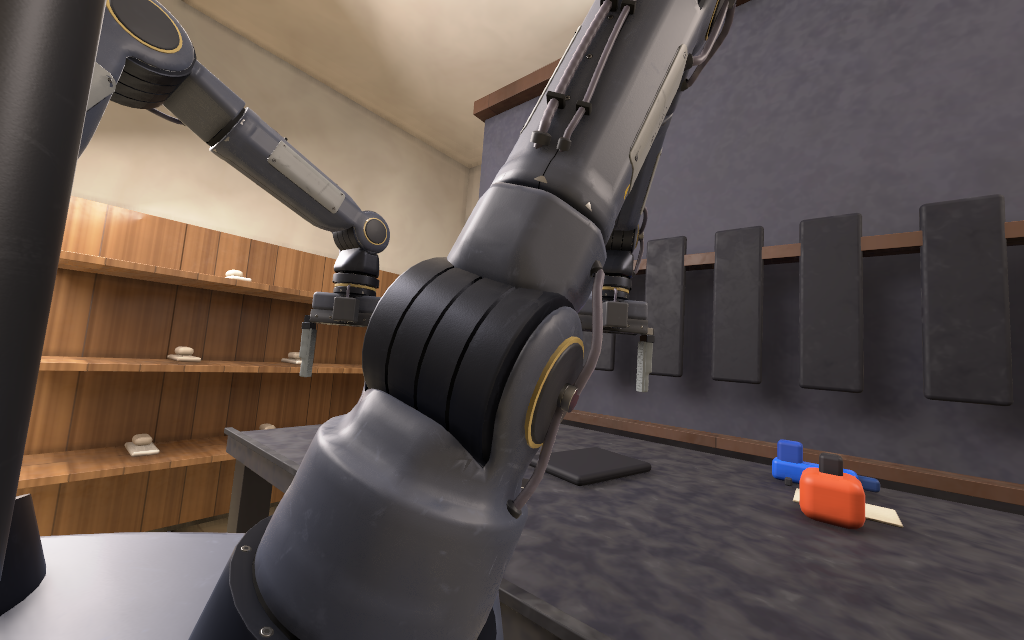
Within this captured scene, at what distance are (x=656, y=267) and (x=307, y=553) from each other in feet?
4.626

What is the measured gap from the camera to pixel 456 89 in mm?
2515

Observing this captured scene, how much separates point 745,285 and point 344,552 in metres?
1.345

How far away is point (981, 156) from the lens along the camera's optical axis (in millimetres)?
1027

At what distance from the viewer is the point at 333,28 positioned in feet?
6.880

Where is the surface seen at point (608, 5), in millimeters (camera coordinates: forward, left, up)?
(257, -64, 209)

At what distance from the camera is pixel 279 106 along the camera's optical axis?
2.344m

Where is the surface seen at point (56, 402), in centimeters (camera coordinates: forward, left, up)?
(162.0, 191.2, -34.6)

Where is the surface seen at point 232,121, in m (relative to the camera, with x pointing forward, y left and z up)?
(0.456, 0.330, 0.235)

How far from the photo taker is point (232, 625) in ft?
0.557

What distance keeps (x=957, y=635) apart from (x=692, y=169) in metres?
1.445

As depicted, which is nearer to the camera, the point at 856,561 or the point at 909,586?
the point at 909,586

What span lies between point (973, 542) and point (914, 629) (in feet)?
1.405

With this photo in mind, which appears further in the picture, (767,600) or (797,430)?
(797,430)

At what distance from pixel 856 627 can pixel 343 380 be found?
263.6 centimetres

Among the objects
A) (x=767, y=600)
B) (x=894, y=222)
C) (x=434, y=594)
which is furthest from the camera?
(x=894, y=222)

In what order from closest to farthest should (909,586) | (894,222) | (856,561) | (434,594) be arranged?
(434,594) < (909,586) < (856,561) < (894,222)

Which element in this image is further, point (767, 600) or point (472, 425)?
point (767, 600)

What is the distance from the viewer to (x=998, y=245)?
0.904 m

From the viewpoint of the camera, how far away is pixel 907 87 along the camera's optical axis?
1.134 m

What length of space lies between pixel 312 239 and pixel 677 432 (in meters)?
2.375

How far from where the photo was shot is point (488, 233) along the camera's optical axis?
0.739 ft

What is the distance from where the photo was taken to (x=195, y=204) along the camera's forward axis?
6.668 feet
